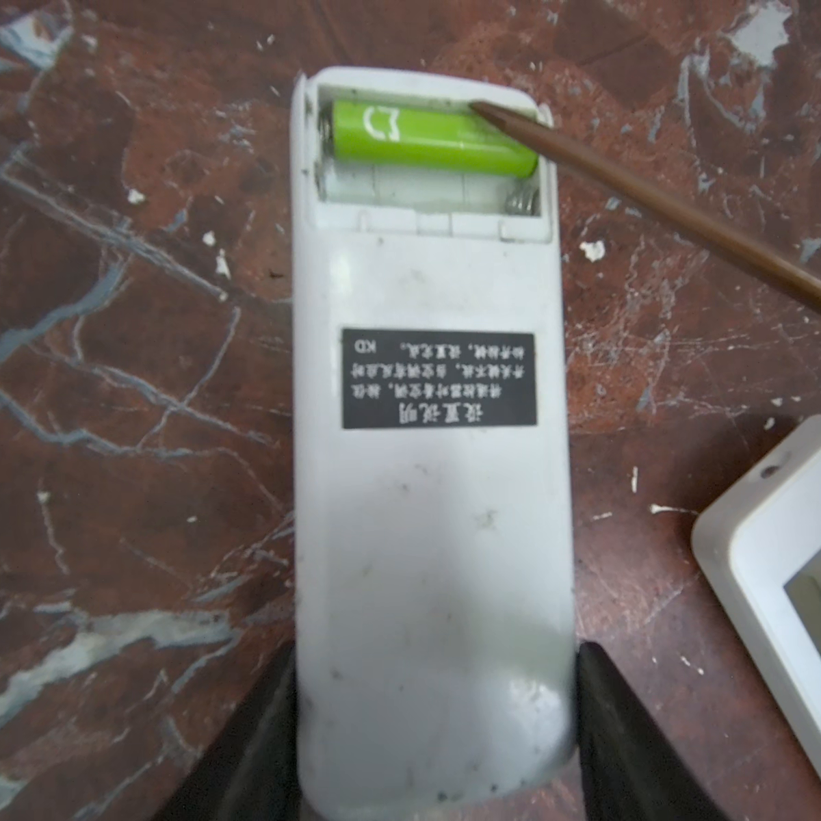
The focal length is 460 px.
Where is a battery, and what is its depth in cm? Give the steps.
Position in the image: (383, 135)
Edges: (330, 129), (525, 147)
Apparent size = √((525 − 330)² + (147 − 129)²) = 196 px
Real size ≈ 3.8 cm
Distance = focal length × real size ÷ apparent size = 460 × 3.8 ÷ 196 = 8.9 cm
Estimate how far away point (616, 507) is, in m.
0.114
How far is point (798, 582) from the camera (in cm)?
10.6
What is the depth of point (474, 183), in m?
0.093
